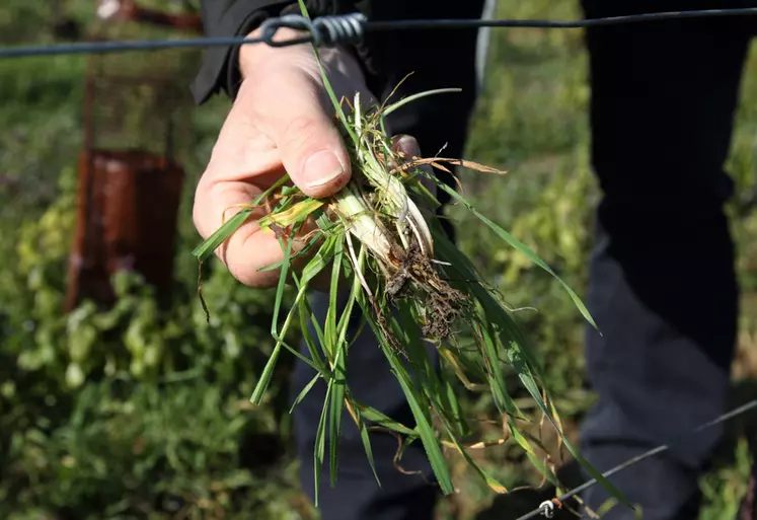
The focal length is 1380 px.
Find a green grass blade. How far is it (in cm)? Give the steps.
Pixel: (417, 413)
Edge pixels: (362, 299), (453, 492)
Size in the image = √((453 - 362)² + (492 - 299)²) = 213 px
Physical size ≈ 11.9 cm
Distance from the camera = focal length × physical size / size in the image = 1380 × 11.9 / 213 = 77.1 cm
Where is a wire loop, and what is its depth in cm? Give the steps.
Pixel: (318, 28)
Edge pixels: (260, 29), (364, 27)
Size in the image = √((364 - 260)² + (29 - 27)²) = 104 px
Physical size ≈ 5.4 cm
Distance from the camera = focal length × physical size / size in the image = 1380 × 5.4 / 104 = 71.7 cm
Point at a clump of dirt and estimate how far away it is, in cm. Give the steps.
Pixel: (427, 292)
Edge pixels: (400, 257), (451, 332)
Size in the image = √((451 - 400)² + (332 - 257)²) = 91 px
Physical size ≈ 5.0 cm
Distance from the camera = focal length × physical size / size in the image = 1380 × 5.0 / 91 = 75.8 cm
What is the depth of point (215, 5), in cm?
94.1
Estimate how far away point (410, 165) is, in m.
0.778
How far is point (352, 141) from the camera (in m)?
0.795
